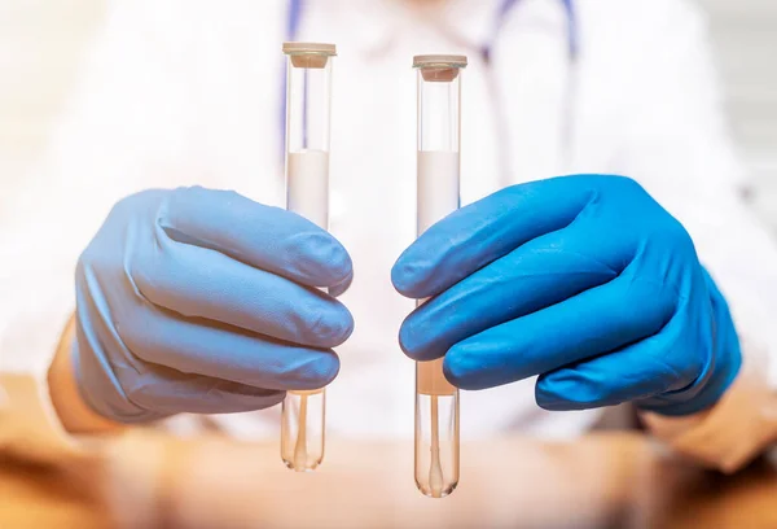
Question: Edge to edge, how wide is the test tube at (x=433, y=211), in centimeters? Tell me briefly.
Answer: Best guess: 1.7cm.

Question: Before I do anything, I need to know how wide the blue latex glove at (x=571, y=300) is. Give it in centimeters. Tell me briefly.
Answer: I'd put it at 9.5cm.

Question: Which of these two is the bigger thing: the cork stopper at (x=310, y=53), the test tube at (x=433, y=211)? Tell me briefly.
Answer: The test tube is physically larger.

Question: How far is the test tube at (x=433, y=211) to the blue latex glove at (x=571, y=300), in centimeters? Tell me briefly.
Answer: It comes to 6.8cm.

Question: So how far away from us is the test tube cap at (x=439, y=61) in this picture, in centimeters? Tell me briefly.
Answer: Its depth is about 41.6cm.

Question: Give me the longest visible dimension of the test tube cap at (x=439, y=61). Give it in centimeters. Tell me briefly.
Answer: I make the test tube cap at (x=439, y=61) about 1.9cm.

